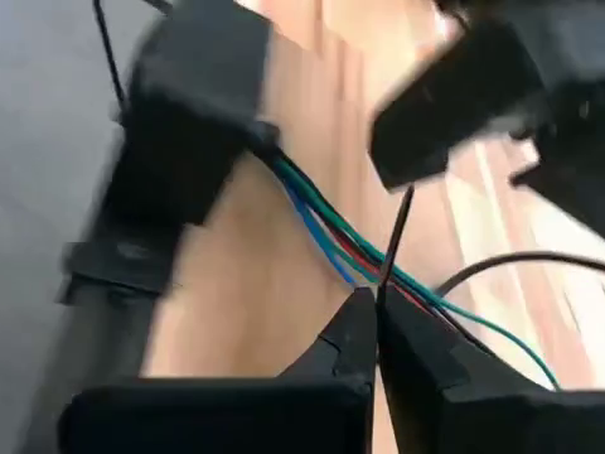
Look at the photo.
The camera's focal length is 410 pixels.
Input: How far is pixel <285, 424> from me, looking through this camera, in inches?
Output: 1.4in.
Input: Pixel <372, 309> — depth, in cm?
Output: 8.9cm.
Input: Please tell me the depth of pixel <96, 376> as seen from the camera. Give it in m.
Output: 0.100m.
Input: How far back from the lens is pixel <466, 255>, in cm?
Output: 21.1cm.
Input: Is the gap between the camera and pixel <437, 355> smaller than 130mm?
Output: Yep.
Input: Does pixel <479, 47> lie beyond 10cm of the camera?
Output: Nope.
